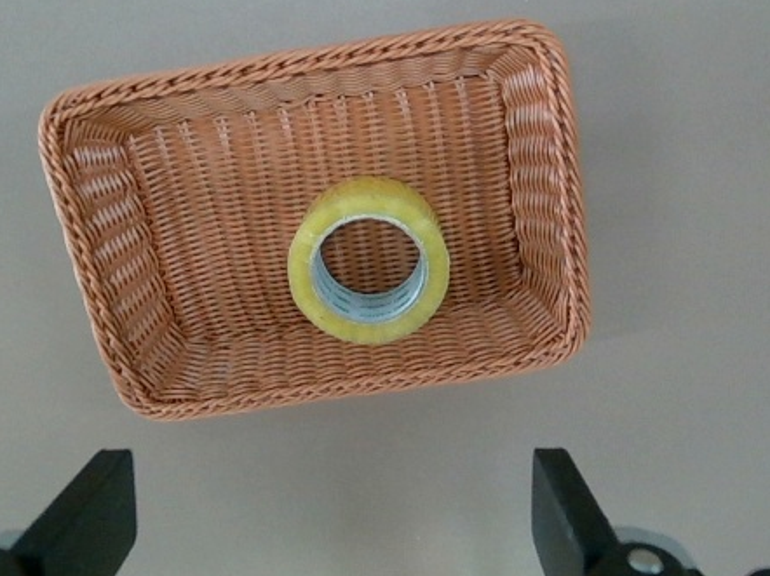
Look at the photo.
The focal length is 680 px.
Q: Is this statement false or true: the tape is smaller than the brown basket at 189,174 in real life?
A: true
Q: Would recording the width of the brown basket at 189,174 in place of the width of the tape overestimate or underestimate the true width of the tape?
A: overestimate
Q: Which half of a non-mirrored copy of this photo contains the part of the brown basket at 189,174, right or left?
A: left
